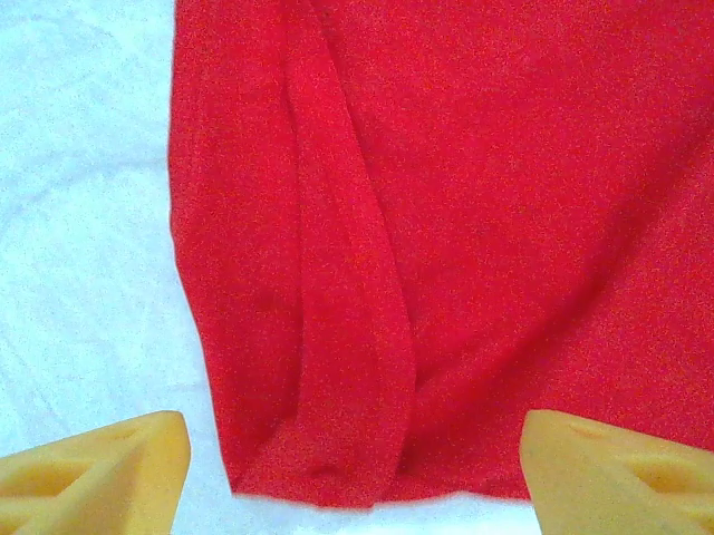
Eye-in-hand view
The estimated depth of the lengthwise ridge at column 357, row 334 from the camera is 18.9 centimeters.
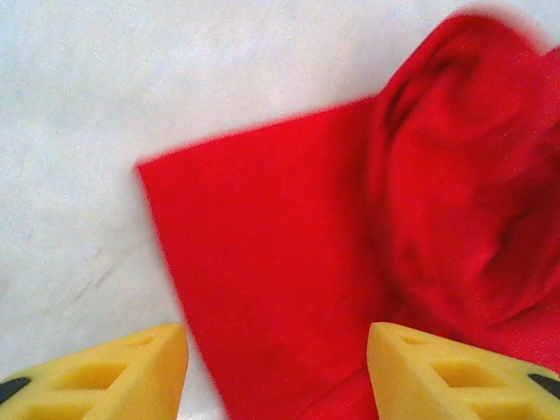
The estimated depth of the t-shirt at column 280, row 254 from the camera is 15.9 centimeters.
